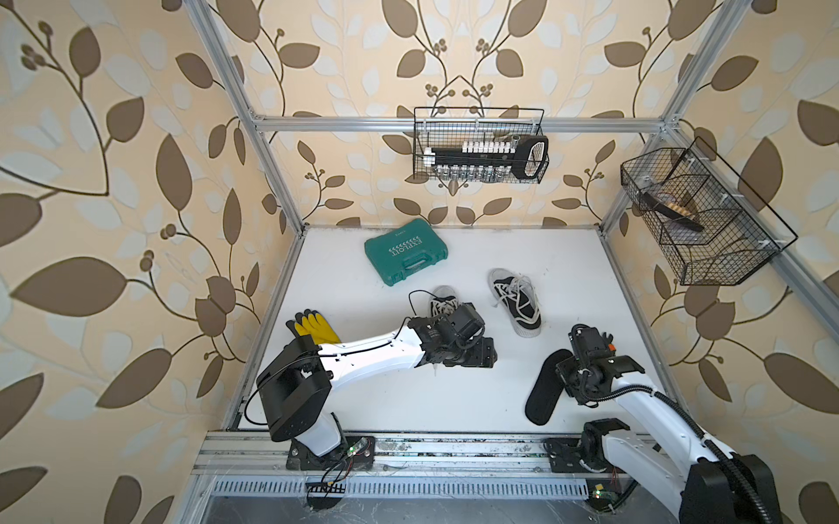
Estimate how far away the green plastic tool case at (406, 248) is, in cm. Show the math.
True span ≈ 24.9 cm
Endpoints: (375, 264), (438, 233)
Span in pixels = √((438 - 375)² + (264 - 233)²) = 70 px
Focal length ≈ 320 px
Depth = focal length · true span / span in pixels = 320 · 24.9 / 70 = 113.8 cm
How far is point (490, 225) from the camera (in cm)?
124.5
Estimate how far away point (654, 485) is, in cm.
52.0
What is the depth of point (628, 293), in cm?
109.6
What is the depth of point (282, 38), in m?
0.788
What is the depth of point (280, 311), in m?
1.020
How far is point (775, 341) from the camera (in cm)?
65.2
